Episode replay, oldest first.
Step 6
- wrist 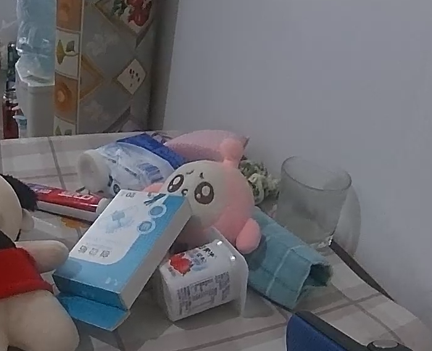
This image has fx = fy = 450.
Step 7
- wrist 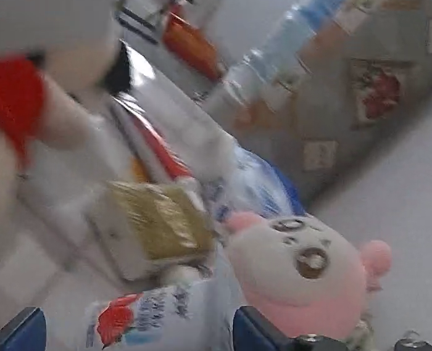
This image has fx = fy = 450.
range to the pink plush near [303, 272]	9.1 inches
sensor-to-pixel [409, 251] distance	19.6 inches
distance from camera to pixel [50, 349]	6.7 inches
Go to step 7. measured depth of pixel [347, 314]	9.2 inches
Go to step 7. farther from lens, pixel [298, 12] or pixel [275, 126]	pixel [298, 12]
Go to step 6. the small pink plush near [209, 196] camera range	15.3 inches
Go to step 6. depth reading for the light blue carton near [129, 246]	13.4 inches
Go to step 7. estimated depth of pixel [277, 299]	8.8 inches
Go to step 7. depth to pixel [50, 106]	7.9 inches
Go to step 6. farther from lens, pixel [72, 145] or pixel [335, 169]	pixel [72, 145]
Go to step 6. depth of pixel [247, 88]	26.0 inches
